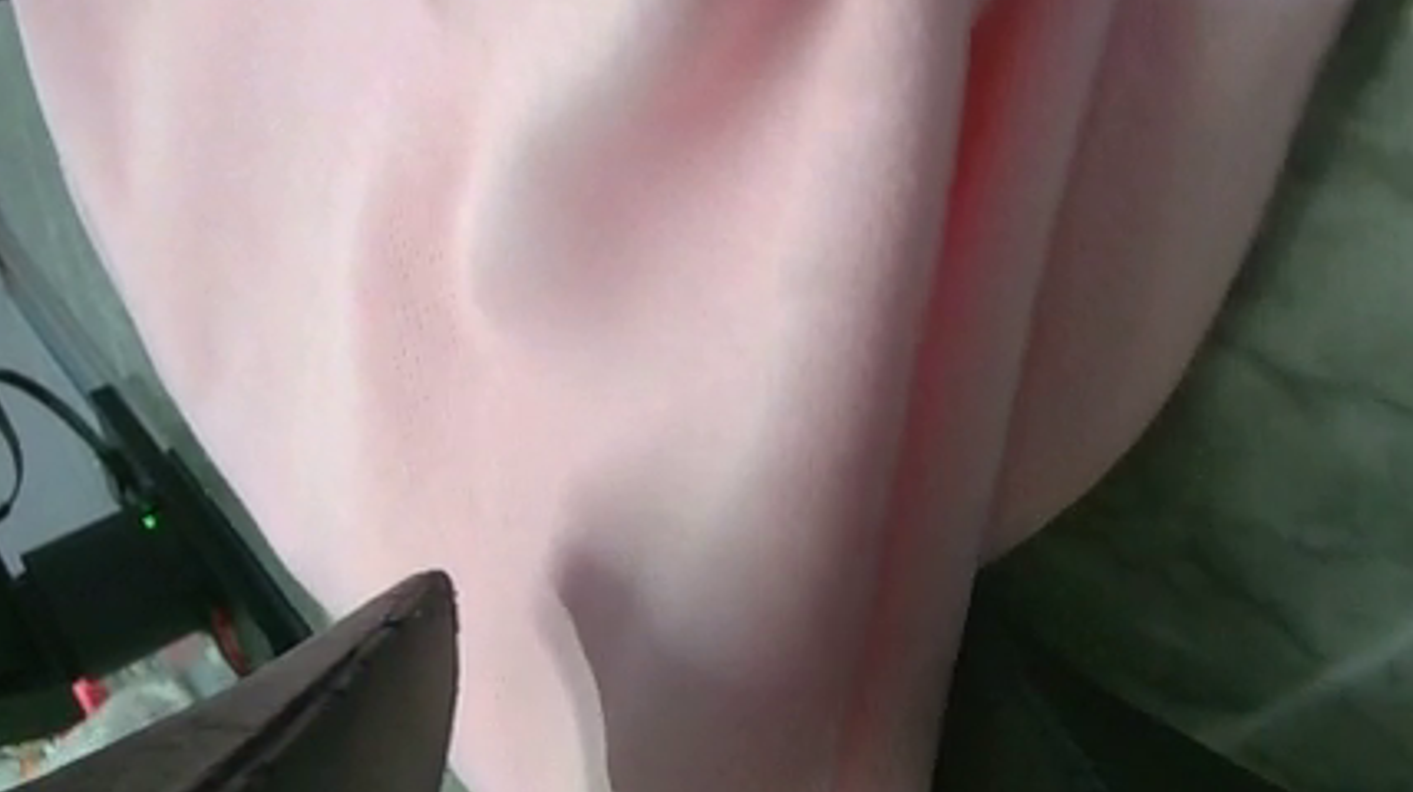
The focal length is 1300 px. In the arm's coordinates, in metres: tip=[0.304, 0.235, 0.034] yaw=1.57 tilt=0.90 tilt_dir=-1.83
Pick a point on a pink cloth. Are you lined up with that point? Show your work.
Pink cloth: pixel (675, 120)
Going straight down, the gripper lands at: (686, 603)
Offset right in the image ≈ 0.005 m
Offset up in the image ≈ 0.062 m
Image right, in the arm's axes = (cos(yaw), sin(yaw)) = (cos(1.57), sin(1.57)) = (0.001, 1.000)
Image up, in the arm's axes = (-sin(yaw), cos(yaw)) = (-1.000, 0.001)
Move = offset right · image right + offset up · image up = 0.005 · (0.001, 1.000) + 0.062 · (-1.000, 0.001) = (-0.062, 0.005) m
Goal = tip + move = (0.304, 0.235) + (-0.062, 0.005) = (0.242, 0.240) m
Length of the move = √((-0.062)² + 0.005²) = 0.062 m
Lined up (within 0.02 m)? 0.062 ≥ 0.02, so no
